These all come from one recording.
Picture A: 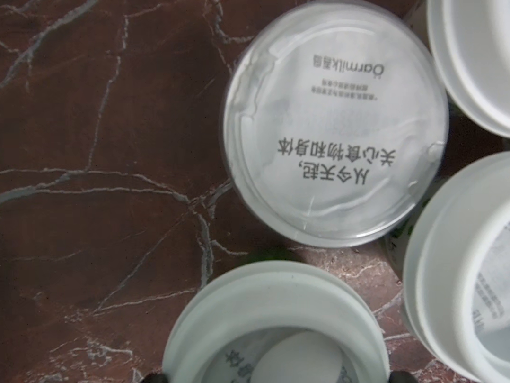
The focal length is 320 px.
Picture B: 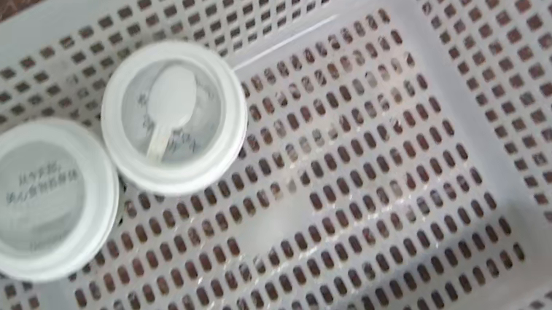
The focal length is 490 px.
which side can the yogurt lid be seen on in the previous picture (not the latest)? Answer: right
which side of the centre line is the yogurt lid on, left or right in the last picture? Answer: left
